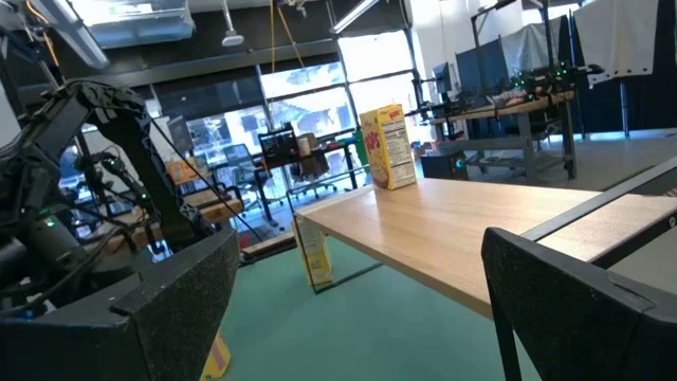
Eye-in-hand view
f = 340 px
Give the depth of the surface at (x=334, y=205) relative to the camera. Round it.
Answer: 52 centimeters.
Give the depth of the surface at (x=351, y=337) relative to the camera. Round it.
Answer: 45 centimeters.
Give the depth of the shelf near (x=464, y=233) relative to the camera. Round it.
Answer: 31 centimeters.
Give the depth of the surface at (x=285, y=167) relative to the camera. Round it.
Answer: 479 centimeters.
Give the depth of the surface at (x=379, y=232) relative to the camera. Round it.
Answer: 37 centimeters.
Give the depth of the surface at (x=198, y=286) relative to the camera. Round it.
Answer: 8 centimeters.
